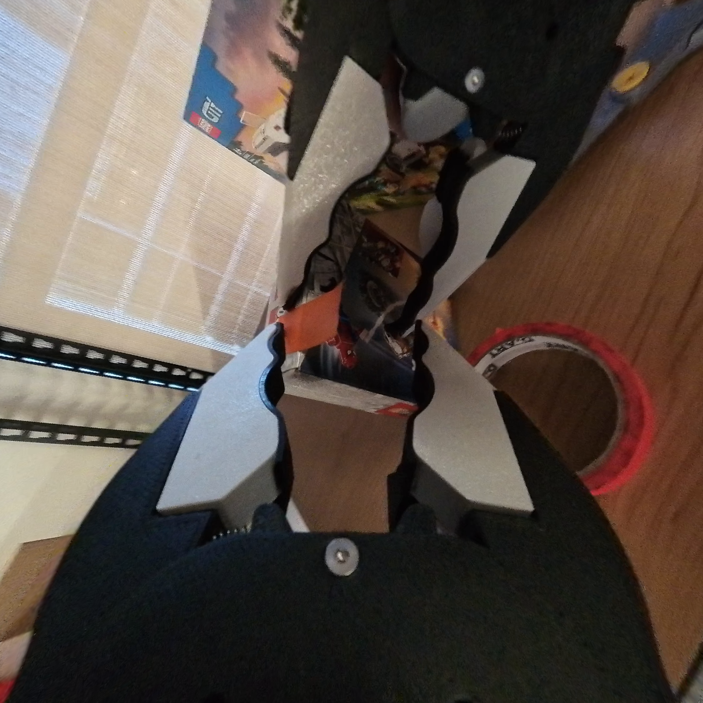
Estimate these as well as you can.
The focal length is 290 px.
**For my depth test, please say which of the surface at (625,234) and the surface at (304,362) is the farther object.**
the surface at (625,234)

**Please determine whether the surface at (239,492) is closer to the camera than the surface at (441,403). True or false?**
true

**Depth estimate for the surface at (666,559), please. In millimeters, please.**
130mm

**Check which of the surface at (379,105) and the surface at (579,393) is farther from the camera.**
the surface at (579,393)

